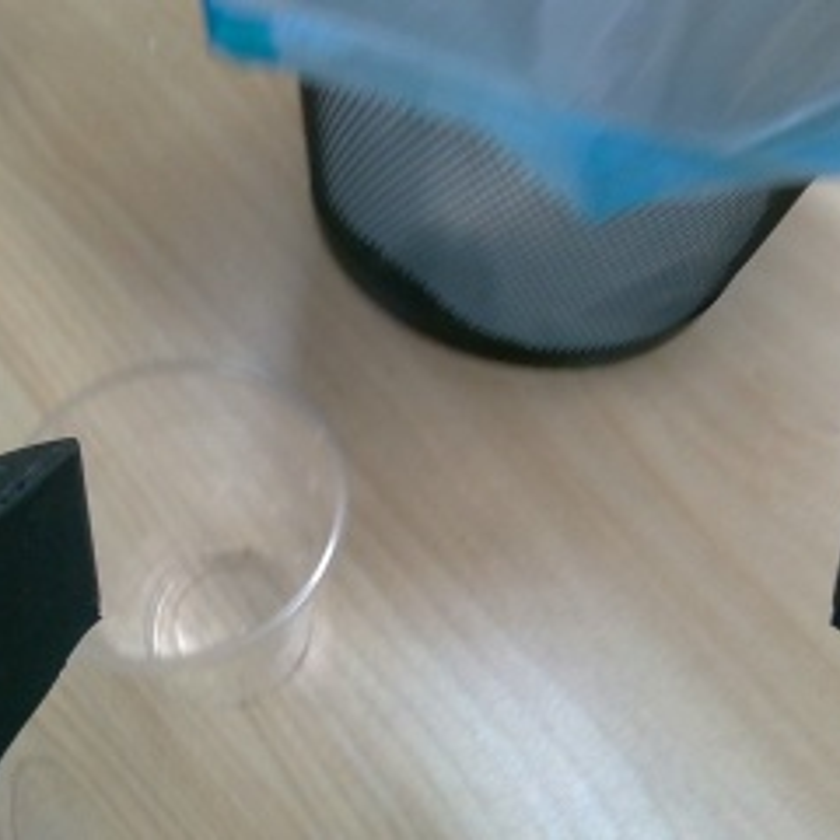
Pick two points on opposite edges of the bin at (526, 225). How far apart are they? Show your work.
Actual span ≈ 15.9 cm
Opposite edges: (314, 204), (722, 286)
Span in the image = sqrt((722 - 314)^2 + (286 - 204)^2) = 416 px
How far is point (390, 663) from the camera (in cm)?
23.3
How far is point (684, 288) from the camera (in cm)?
26.9
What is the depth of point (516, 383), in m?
0.287
